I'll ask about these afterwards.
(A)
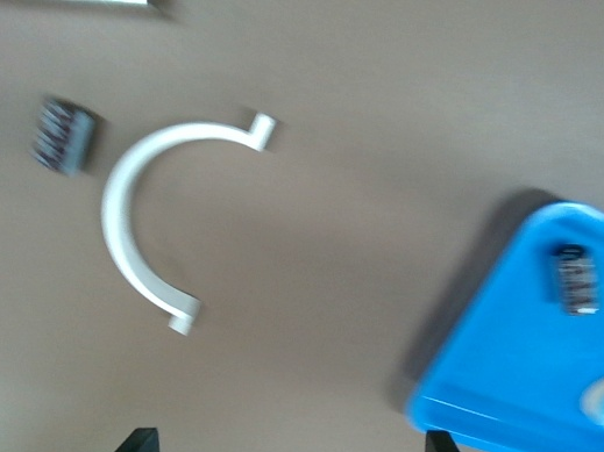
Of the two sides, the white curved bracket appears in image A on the left.
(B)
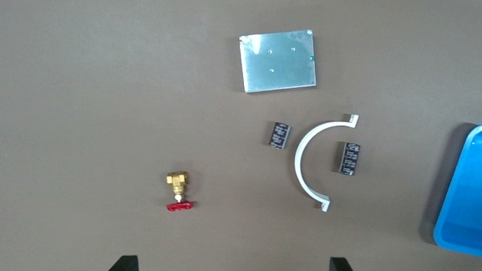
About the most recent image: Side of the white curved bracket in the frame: right.
